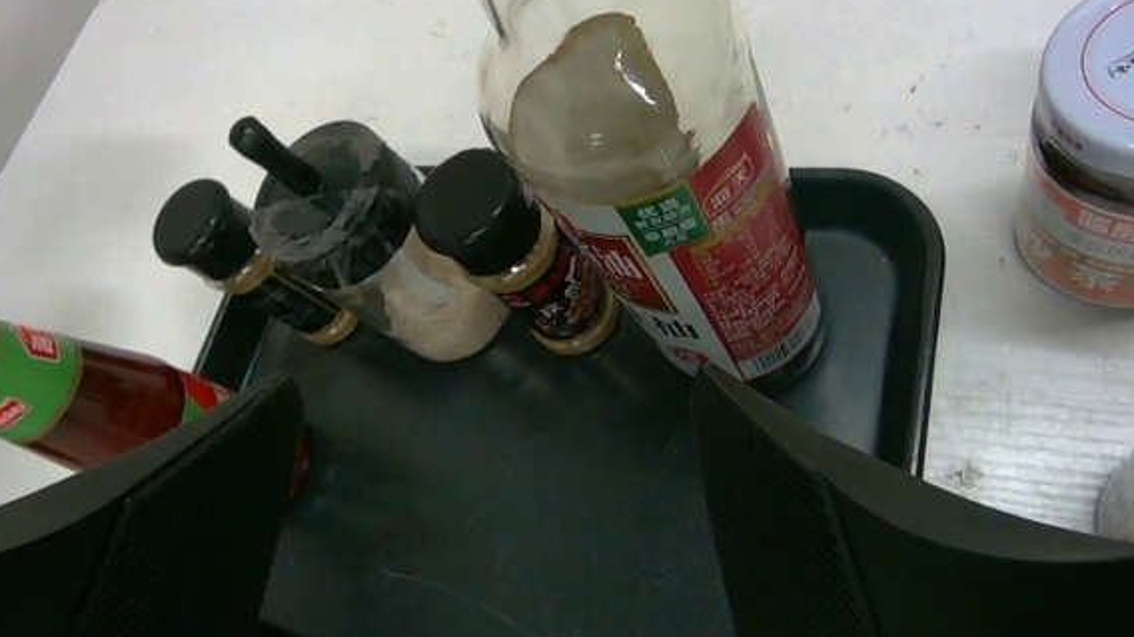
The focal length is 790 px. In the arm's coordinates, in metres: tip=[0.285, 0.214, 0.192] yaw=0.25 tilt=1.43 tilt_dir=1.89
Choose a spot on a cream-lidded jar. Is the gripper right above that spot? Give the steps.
Cream-lidded jar: at (1087, 202)
Where the gripper would land: (721, 555)
Gap right in the picture: about 0.130 m
Gap up in the picture: about 0.069 m
Picture right, in the arm's axes = (cos(yaw), sin(yaw)) = (cos(0.25), sin(0.25)) = (0.969, 0.247)
Picture up, in the arm's axes = (-sin(yaw), cos(yaw)) = (-0.247, 0.969)
Move = gap right * picture right + gap up * picture up = 0.130 * (0.969, 0.247) + 0.069 * (-0.247, 0.969) = (0.109, 0.099) m
Goal = tip + move = (0.285, 0.214) + (0.109, 0.099) = (0.394, 0.313) m
Length of the move = sqrt(0.109^2 + 0.099^2) = 0.147 m
Lined up (within 0.02 m)? 0.147 >= 0.02, so no
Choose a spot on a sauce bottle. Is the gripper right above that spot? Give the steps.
Sauce bottle: at (625, 108)
Where the gripper would land: (721, 555)
Gap right in the picture: about 0.032 m, after correcting for the viewing angle (in raw pixels, the point is left of the landing spot)
Gap up in the picture: about 0.055 m
Picture right, in the arm's axes = (cos(yaw), sin(yaw)) = (cos(0.25), sin(0.25)) = (0.969, 0.247)
Picture up, in the arm's axes = (-sin(yaw), cos(yaw)) = (-0.247, 0.969)
Move = gap right * picture right + gap up * picture up = 0.032 * (0.969, 0.247) + 0.055 * (-0.247, 0.969) = (0.017, 0.061) m
Goal = tip + move = (0.285, 0.214) + (0.017, 0.061) = (0.302, 0.275) m
Length of the move = sqrt(0.017^2 + 0.061^2) = 0.063 m
Lined up (within 0.02 m)? 0.063 >= 0.02, so no
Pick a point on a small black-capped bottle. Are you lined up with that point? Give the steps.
Small black-capped bottle: at (480, 216)
Where the gripper would land: (721, 555)
Gap right in the picture: about -0.039 m
Gap up in the picture: about 0.093 m
Picture right, in the arm's axes = (cos(yaw), sin(yaw)) = (cos(0.25), sin(0.25)) = (0.969, 0.247)
Picture up, in the arm's axes = (-sin(yaw), cos(yaw)) = (-0.247, 0.969)
Move = gap right * picture right + gap up * picture up = -0.039 * (0.969, 0.247) + 0.093 * (-0.247, 0.969) = (-0.061, 0.080) m
Goal = tip + move = (0.285, 0.214) + (-0.061, 0.080) = (0.224, 0.294) m
Length of the move = sqrt((-0.061)^2 + 0.080^2) = 0.101 m
Lined up (within 0.02 m)? 0.101 >= 0.02, so no
